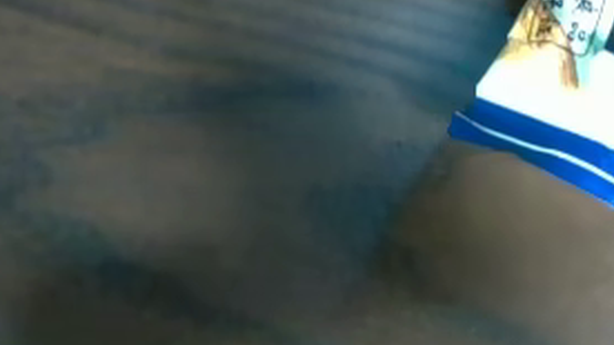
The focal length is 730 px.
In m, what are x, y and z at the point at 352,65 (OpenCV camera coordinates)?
(0.013, -0.029, 0.197)

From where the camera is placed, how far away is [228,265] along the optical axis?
179mm

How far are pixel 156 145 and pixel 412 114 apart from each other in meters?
0.07

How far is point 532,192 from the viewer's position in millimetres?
196

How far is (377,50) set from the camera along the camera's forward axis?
7.86 inches

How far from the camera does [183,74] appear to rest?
0.622 ft

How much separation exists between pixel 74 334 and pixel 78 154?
1.60 inches

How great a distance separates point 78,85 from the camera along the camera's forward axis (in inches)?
7.27

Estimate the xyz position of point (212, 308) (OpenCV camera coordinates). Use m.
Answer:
(-0.021, 0.031, 0.177)

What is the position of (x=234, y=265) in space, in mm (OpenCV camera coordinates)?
(-16, 22, 179)

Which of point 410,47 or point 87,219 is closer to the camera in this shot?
point 87,219

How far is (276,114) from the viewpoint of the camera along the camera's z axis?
0.19 meters

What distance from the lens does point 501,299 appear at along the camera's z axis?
0.616 feet

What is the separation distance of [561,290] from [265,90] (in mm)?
96

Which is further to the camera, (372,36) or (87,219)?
(372,36)

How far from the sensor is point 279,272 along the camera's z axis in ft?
0.59

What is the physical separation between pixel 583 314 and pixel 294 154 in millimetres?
90

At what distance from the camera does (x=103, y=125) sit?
183mm

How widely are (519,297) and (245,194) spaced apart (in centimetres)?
7.6

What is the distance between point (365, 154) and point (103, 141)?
0.207 ft
